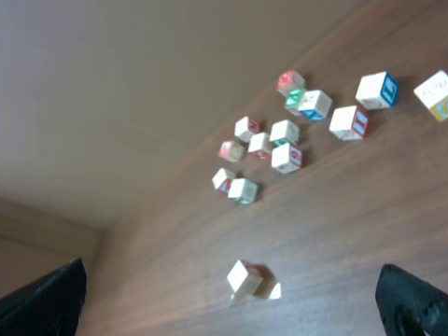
What lateral correction lines the TCP up with the larger-looking cube near (442, 96)? A rough figure will do. Use a full sentence. Answer: Taken left-right from the claw, the larger-looking cube near (442, 96) is located 19 cm right.
I need the approach-axis distance from the fingertips to the larger-looking cube near (442, 96). A rough figure will do. Use a full sentence. Answer: The larger-looking cube near (442, 96) lies ahead of the gripper tips, along the gripper axis, by 21 cm.
